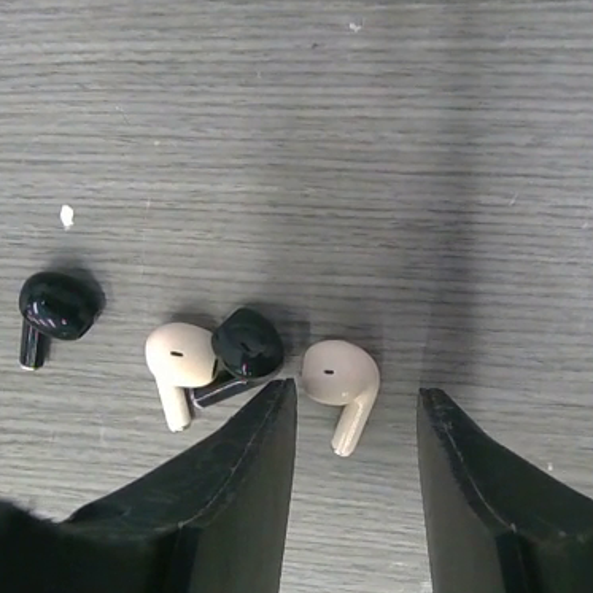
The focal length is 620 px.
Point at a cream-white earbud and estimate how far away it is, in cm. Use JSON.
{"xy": [339, 371], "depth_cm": 14.5}
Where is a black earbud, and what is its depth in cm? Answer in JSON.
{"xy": [61, 307], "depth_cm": 14.8}
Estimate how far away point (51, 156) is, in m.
0.145
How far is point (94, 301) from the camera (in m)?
0.153
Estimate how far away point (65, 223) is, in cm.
15.0
